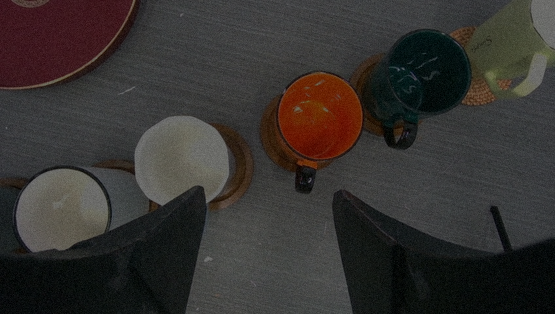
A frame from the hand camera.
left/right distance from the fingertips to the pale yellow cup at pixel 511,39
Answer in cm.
24.4 centimeters right
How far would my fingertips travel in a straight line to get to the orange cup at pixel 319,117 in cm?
22.9 centimeters
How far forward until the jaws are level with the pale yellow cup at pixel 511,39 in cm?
19.3 centimeters
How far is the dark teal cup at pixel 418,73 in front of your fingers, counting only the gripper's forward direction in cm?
22.2 centimeters
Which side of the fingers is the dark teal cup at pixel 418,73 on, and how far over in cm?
18.3 centimeters right
